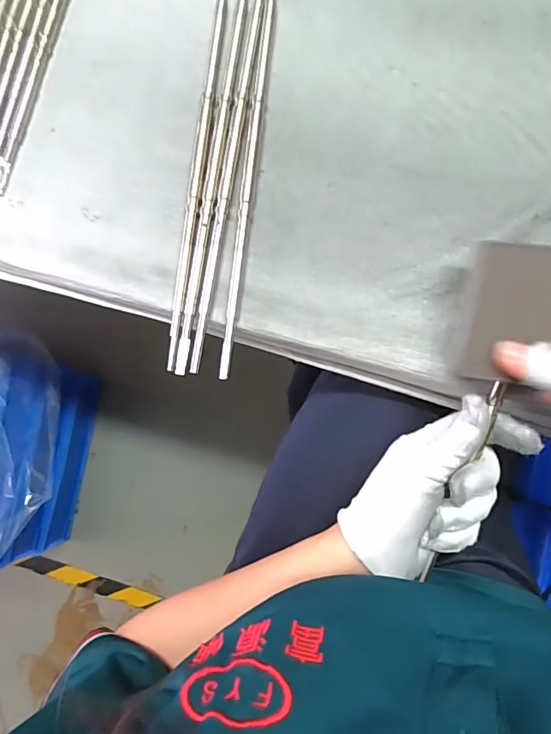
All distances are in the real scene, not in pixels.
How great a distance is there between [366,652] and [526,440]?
145mm

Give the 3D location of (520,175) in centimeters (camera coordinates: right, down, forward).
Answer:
(14.6, -11.3, 29.4)

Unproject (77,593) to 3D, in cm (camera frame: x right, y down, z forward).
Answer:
(-45.7, 52.5, 106.4)

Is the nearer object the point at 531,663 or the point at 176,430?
the point at 531,663

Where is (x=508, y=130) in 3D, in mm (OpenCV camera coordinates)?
(141, -141, 301)

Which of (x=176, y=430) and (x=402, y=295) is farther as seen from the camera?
(x=176, y=430)

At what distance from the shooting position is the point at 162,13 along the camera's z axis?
0.34 meters

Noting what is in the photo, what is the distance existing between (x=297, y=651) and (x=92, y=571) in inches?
39.50

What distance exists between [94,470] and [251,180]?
93.1cm

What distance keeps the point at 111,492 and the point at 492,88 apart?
1.00 metres

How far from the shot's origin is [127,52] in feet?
1.14

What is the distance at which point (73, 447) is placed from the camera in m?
1.03

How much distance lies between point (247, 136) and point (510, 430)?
0.24 m

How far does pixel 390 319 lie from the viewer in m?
0.29

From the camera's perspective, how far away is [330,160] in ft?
1.04

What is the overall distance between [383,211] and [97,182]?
0.625ft

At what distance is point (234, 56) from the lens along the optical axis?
0.33 metres

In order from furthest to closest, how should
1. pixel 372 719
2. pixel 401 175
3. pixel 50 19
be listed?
pixel 50 19 → pixel 401 175 → pixel 372 719

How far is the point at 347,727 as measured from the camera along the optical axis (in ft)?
0.58

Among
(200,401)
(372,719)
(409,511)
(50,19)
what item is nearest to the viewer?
(372,719)

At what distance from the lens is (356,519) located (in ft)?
0.93

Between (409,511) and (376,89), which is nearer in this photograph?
(409,511)

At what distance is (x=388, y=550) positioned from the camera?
27.0 centimetres
